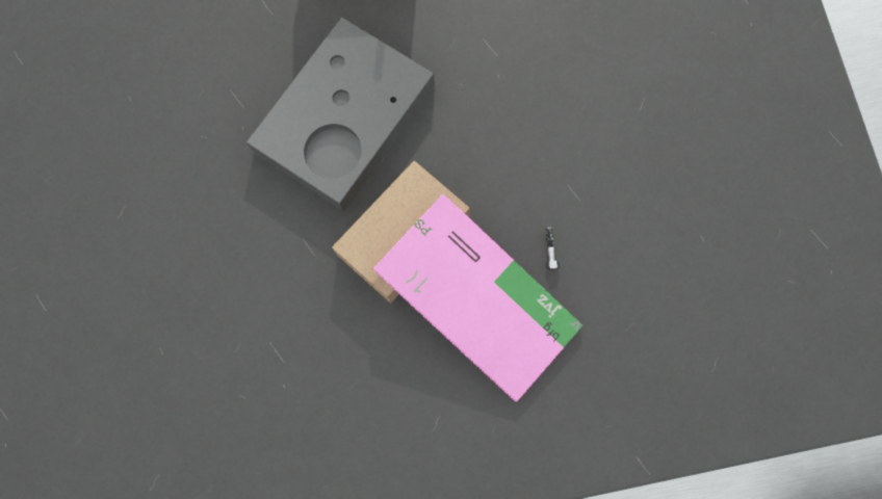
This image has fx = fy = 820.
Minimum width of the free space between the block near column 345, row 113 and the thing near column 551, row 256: 12 cm
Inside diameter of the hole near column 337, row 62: 1 cm
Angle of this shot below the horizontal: 77 degrees
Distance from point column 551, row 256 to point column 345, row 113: 17 cm
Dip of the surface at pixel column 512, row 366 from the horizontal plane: 14 degrees
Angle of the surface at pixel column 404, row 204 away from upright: 90 degrees
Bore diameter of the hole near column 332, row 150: 4 cm
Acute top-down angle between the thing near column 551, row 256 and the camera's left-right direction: 86 degrees
